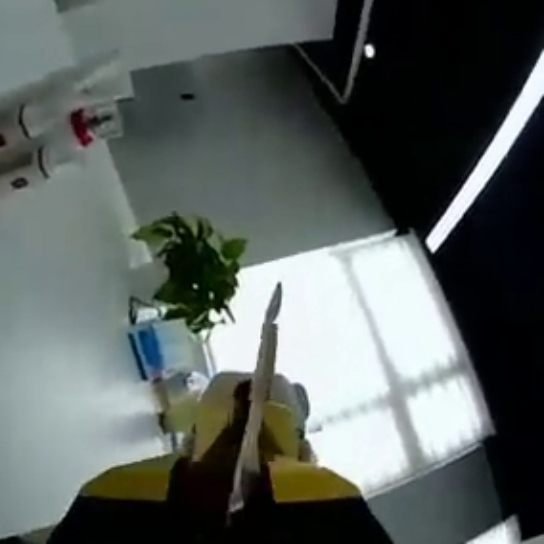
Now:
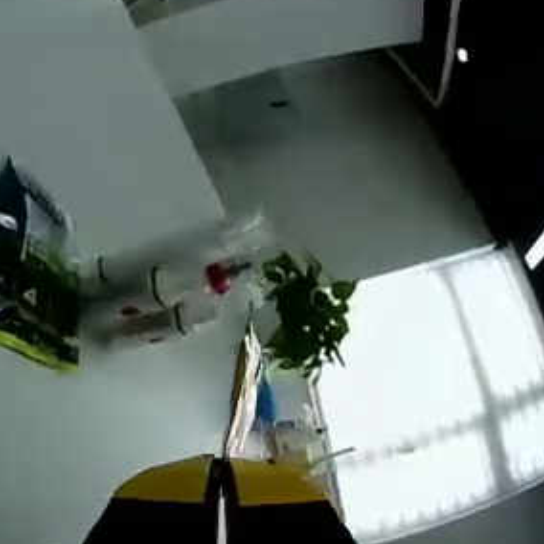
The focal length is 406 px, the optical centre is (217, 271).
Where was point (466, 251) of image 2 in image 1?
[366, 238]
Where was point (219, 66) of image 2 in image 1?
[130, 53]
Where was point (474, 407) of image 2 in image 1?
[378, 387]
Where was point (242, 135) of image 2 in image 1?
[148, 123]
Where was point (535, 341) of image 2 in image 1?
[439, 324]
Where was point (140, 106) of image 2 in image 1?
[43, 47]
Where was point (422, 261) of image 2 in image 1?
[321, 246]
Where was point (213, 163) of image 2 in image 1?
[117, 150]
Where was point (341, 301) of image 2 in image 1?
[232, 261]
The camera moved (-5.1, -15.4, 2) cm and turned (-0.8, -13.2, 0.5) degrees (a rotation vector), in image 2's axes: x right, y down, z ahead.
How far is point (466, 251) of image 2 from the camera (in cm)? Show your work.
In image 1: (366, 238)
Lens distortion: too large to triangulate
Estimated depth ≈ 249.4 cm
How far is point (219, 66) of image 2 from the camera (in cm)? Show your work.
In image 1: (130, 53)
Lens distortion: too large to triangulate
Estimated depth ≈ 259.0 cm
